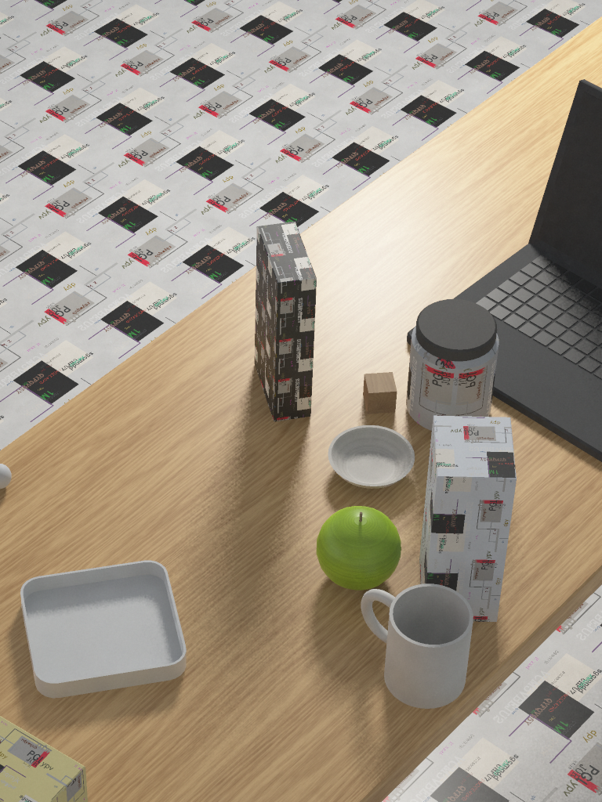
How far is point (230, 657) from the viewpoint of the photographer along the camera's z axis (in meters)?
1.872

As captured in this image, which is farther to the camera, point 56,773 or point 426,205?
point 426,205

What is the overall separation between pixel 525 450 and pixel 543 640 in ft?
0.716

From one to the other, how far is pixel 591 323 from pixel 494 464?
43.6 cm

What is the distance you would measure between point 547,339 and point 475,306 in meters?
0.146

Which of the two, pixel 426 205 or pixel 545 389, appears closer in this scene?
pixel 545 389

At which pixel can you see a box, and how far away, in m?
(469, 509), 1.810 m

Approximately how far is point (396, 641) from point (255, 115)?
2071mm

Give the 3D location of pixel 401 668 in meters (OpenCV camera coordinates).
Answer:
(0.085, 0.226, 1.814)

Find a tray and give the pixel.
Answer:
(103, 629)

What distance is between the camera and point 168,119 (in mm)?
3729

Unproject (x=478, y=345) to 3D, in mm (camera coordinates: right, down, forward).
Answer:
(166, -52, 2011)

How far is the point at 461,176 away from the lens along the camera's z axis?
2382mm

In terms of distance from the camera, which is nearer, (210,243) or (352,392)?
(352,392)

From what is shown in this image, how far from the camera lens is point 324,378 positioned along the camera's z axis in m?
2.136

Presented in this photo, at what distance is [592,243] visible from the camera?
2231 mm

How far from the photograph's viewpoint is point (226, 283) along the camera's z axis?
3414 millimetres

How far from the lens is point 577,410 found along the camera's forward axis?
2.096 metres

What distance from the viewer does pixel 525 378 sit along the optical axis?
2126 mm
